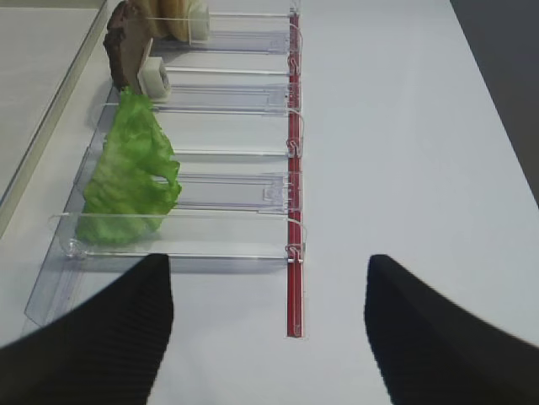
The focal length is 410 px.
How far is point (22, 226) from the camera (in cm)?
32.8
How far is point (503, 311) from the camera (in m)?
0.290
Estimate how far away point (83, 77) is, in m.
0.439
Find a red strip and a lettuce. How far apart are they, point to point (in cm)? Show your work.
Red strip: at (294, 169), depth ≈ 36.6 cm
Lettuce: at (130, 180), depth ≈ 29.1 cm
Difference across the image ≈ 12.0 cm
Depth difference = 36.6 - 29.1 = 7.5 cm
Straight-line distance = √(difference across the image² + depth difference²) = √(12.0² + 7.5²) = 14.2 cm
